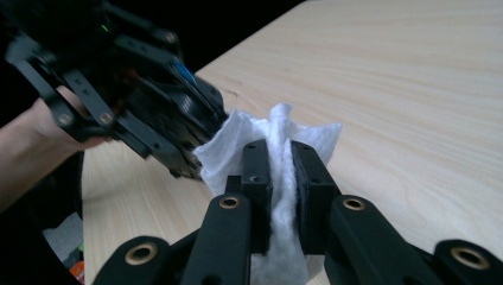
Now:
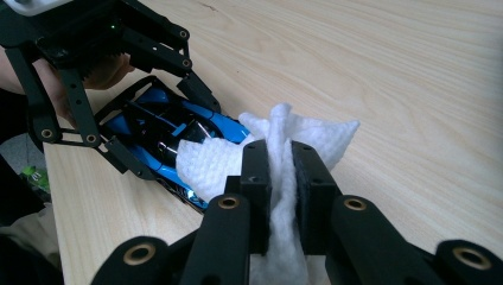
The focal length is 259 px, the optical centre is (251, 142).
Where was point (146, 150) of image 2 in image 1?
moved
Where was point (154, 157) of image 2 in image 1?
moved
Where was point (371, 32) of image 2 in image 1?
[402, 109]
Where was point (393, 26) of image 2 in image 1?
[425, 100]
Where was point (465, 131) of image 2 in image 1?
out of view
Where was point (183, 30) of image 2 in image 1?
moved
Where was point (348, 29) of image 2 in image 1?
[375, 107]
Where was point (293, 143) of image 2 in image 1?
moved
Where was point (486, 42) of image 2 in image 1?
out of view
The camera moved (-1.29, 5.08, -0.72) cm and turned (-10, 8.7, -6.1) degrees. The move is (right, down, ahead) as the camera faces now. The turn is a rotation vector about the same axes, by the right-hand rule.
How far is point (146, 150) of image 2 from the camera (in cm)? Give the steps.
Same point in image 1: it moved, so can't triangulate
Depth by eye ≈ 17.9 cm
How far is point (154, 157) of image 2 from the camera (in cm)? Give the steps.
Same point in image 1: it moved, so can't triangulate
Depth by eye ≈ 17.6 cm
